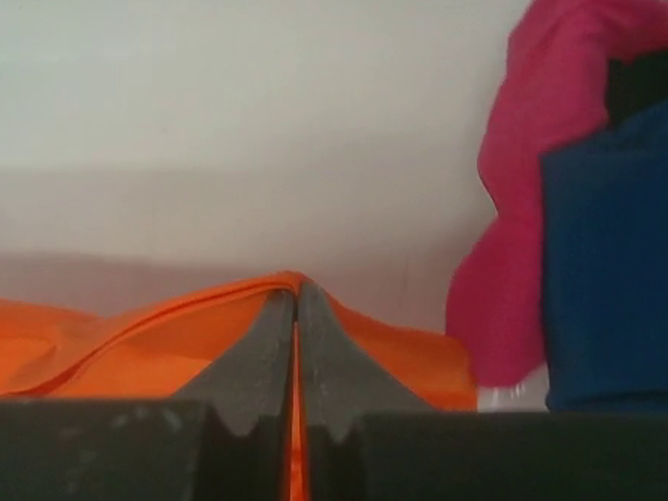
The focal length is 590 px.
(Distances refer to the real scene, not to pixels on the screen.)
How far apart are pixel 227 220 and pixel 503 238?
0.24 metres

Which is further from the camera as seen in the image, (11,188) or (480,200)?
(11,188)

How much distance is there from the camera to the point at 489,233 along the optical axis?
0.33 m

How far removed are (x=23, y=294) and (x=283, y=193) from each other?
27.6 centimetres

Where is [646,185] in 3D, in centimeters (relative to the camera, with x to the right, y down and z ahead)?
(16.5, -3.4, 31.8)

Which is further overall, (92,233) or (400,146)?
(92,233)

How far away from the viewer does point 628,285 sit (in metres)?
0.32

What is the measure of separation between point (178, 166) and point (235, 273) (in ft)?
0.37

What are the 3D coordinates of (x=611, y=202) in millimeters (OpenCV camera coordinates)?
(144, -25, 313)

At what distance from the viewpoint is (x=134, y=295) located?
50.3cm

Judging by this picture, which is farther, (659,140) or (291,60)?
(291,60)

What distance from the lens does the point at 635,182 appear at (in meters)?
0.32

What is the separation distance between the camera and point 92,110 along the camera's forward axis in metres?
0.54

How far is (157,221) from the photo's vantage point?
50.6cm

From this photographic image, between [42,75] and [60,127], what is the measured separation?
64 mm

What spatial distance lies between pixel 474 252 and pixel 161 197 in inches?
11.48

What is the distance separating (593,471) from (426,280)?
40.7 centimetres

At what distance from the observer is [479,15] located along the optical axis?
450mm

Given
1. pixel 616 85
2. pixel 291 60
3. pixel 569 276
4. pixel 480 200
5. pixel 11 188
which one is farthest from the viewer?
pixel 11 188

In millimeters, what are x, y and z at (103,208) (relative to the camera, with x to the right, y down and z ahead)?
(-212, -39, 525)

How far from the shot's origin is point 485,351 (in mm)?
312

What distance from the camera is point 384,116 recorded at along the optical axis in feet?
1.51

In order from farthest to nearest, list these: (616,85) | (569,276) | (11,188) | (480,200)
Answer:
1. (11,188)
2. (480,200)
3. (616,85)
4. (569,276)
